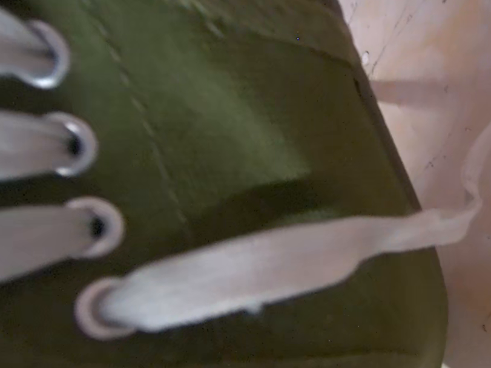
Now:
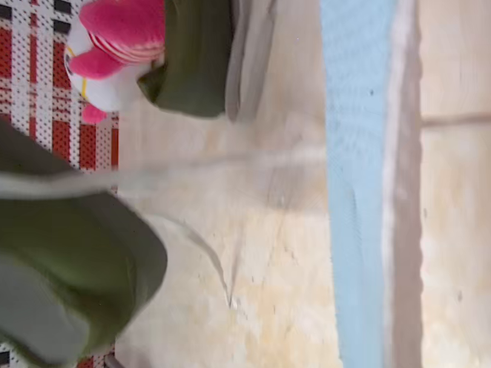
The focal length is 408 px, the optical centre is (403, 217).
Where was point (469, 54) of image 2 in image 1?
out of view
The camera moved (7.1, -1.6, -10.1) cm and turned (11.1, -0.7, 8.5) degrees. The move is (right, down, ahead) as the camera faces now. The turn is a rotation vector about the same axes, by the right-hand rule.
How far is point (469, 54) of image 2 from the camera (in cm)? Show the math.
Match in image 1: out of view, so can't triangulate
Depth by eye ≈ 20.2 cm
